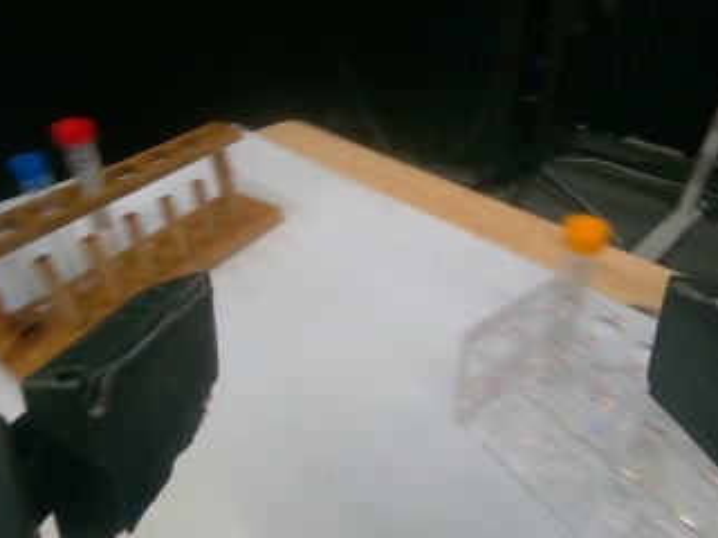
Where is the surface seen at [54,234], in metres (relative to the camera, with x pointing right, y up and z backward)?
(-0.217, 0.025, -0.359)

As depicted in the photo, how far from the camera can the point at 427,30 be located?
4.642ft

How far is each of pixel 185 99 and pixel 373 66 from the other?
599mm

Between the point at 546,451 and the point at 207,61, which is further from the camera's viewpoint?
the point at 207,61

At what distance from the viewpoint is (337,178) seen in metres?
0.535

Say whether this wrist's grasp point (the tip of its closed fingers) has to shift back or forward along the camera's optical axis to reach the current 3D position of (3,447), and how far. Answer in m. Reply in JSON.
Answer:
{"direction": "back", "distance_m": 0.058}

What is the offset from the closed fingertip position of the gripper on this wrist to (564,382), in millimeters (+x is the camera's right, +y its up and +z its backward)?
(82, -47, -111)

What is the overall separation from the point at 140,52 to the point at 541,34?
47.53 inches

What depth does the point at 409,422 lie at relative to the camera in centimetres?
28.8

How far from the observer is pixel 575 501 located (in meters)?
0.241

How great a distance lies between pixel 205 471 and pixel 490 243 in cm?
28.8

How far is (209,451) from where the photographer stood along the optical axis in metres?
0.280

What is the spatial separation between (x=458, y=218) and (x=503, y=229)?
0.047m

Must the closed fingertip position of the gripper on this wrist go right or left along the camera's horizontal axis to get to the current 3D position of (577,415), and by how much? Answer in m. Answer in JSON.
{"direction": "right", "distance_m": 0.082}

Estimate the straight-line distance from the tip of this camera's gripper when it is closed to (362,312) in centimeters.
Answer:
25.4

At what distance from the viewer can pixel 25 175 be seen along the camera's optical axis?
0.307m

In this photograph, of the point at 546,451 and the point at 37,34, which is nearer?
the point at 546,451

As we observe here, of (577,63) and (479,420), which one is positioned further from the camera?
(577,63)

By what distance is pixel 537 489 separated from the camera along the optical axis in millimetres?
249

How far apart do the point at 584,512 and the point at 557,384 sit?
0.072 m

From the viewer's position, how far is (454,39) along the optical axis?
4.591 feet

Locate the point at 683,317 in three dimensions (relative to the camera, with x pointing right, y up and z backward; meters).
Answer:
(0.055, -0.008, -0.080)

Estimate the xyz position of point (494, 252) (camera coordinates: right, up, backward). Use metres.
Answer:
(0.118, 0.015, -0.417)

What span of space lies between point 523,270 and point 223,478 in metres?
0.270

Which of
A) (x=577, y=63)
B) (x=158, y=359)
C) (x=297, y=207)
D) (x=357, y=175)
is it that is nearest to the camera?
(x=158, y=359)

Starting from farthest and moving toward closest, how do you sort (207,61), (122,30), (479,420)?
(207,61) → (122,30) → (479,420)

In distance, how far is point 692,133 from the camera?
1.819 meters
